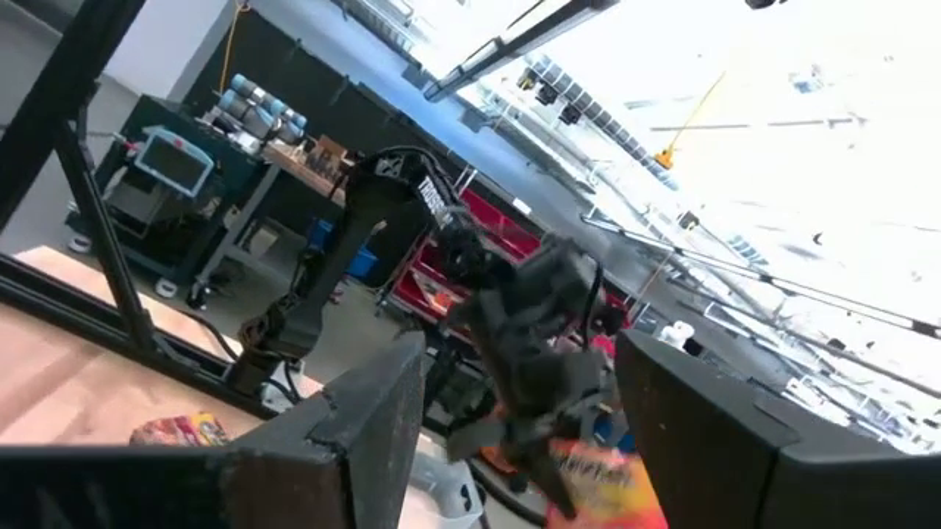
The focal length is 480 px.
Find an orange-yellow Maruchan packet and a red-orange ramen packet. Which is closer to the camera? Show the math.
Orange-yellow Maruchan packet: at (187, 431), depth ≈ 53.1 cm
Red-orange ramen packet: at (606, 476), depth ≈ 36.8 cm
Depths: 36.8 < 53.1
Closer: red-orange ramen packet
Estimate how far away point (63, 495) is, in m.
0.04
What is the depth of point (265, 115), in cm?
246.6
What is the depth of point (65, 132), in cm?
54.3
